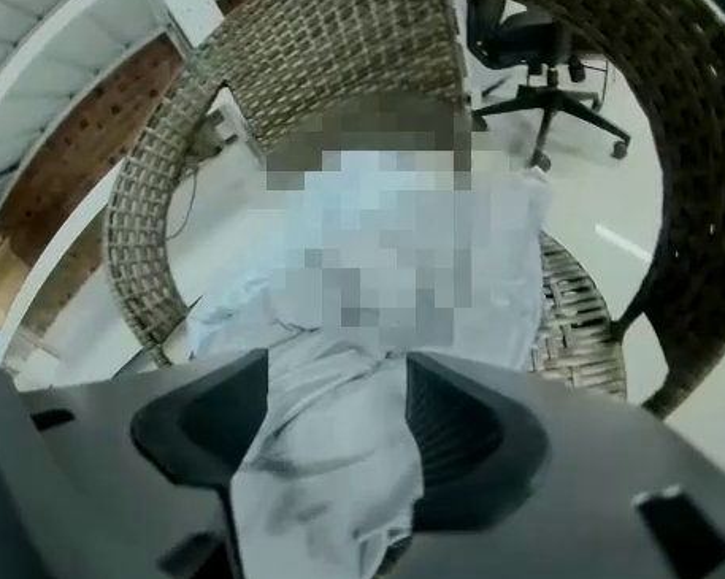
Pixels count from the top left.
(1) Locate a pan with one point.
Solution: No pan visible
